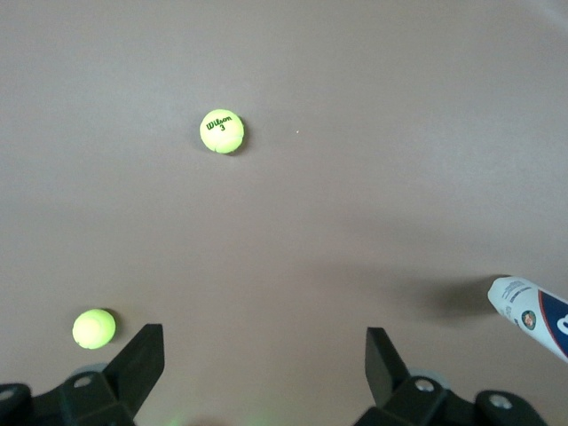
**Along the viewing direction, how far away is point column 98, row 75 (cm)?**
58.1

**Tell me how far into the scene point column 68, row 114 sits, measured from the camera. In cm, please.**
59.3

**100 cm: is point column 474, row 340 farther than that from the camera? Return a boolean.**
False

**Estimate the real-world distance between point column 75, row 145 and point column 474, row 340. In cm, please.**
80.7

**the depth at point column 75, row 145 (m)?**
0.600

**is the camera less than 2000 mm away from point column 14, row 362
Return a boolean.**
True

